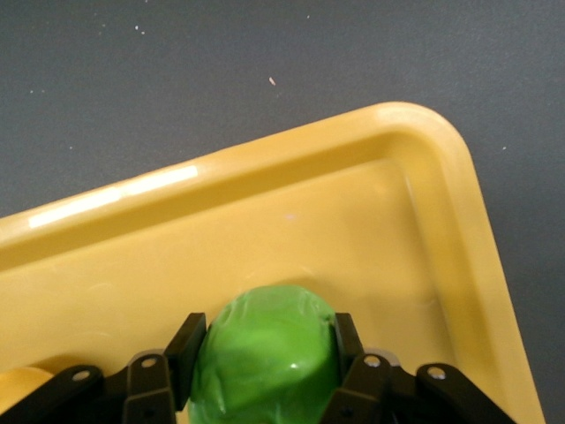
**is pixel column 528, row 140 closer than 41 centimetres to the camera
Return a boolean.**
True

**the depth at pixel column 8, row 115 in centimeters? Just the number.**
19.1

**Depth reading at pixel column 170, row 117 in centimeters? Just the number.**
19.1

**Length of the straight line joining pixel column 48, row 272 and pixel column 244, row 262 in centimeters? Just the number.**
11.1

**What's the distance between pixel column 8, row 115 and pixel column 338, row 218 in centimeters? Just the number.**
19.5

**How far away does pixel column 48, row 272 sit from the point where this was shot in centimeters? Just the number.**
19.1

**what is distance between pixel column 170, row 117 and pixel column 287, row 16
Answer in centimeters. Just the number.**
8.6

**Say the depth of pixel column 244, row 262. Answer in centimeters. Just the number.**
19.0

